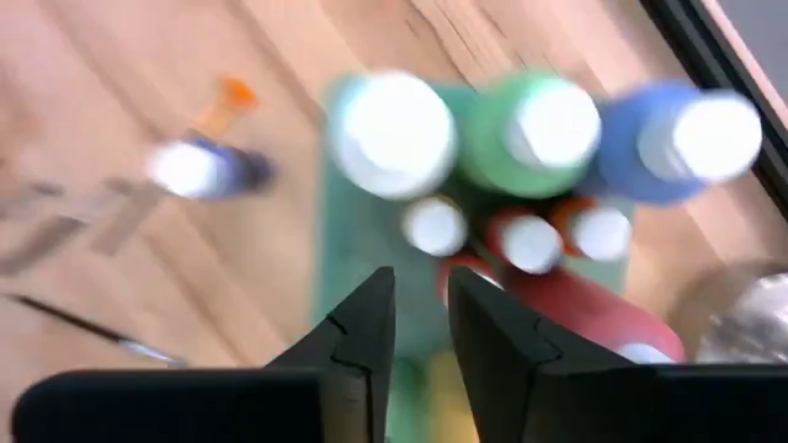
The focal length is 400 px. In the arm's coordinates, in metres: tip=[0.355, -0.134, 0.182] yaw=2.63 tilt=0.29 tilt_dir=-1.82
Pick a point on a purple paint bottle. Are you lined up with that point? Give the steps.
Purple paint bottle: pixel (682, 135)
Spot straight below the gripper: (429, 241)
Gap right in the picture ≈ 0.082 m
Gap up in the picture ≈ 0.045 m
Picture right, in the arm's axes = (cos(yaw), sin(yaw)) = (cos(2.63), sin(2.63)) = (-0.872, 0.490)
Picture up, in the arm's axes = (-sin(yaw), cos(yaw)) = (-0.490, -0.872)
Move = gap right × picture right + gap up × picture up = 0.082 × (-0.872, 0.490) + 0.045 × (-0.490, -0.872) = (-0.094, 0.001) m
Goal = tip + move = (0.355, -0.134) + (-0.094, 0.001) = (0.261, -0.133) m
Distance to move = √((-0.094)² + 0.001²) = 0.094 m
Lined up (within 0.02 m)? 0.094 ≥ 0.02, so no
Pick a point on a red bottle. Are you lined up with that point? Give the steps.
Red bottle: pixel (564, 297)
Spot straight below the gripper: (429, 241)
Gap right in the picture ≈ 0.070 m
Gap up in the picture ≈ -0.028 m
Picture right, in the arm's axes = (cos(yaw), sin(yaw)) = (cos(2.63), sin(2.63)) = (-0.872, 0.490)
Picture up, in the arm's axes = (-sin(yaw), cos(yaw)) = (-0.490, -0.872)
Move = gap right × picture right + gap up × picture up = 0.070 × (-0.872, 0.490) + (-0.028) × (-0.490, -0.872) = (-0.047, 0.059) m
Goal = tip + move = (0.355, -0.134) + (-0.047, 0.059) = (0.308, -0.075) m
Distance to move = √((-0.047)² + 0.059²) = 0.075 m
Lined up (within 0.02 m)? 0.075 ≥ 0.02, so no
